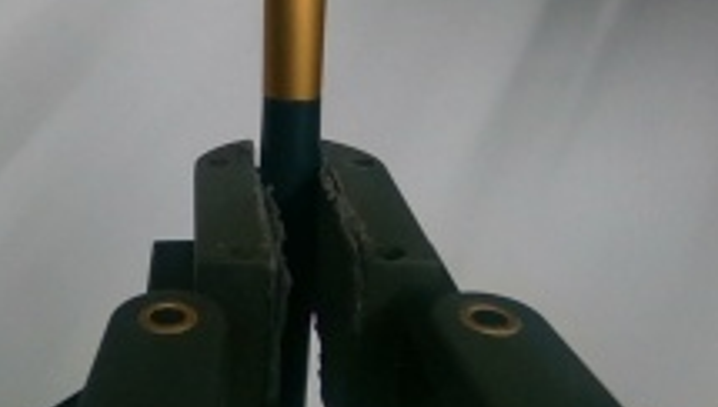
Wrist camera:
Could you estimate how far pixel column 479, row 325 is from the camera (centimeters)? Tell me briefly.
The camera is 7.4 cm from pixel column 479, row 325.

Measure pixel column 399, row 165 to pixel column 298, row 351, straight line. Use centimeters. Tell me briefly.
roughly 18.3 cm

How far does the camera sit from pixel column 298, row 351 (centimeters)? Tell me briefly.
Pixel column 298, row 351 sits about 9.7 cm away.

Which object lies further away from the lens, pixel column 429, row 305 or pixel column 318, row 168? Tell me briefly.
Pixel column 318, row 168 is farther.

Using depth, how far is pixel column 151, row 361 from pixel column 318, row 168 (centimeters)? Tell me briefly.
Looks like 4.3 cm.

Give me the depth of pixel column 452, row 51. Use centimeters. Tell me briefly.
Somewhere near 30.7 cm.

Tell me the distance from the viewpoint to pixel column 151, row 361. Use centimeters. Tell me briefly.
Roughly 6.4 cm from the viewpoint.

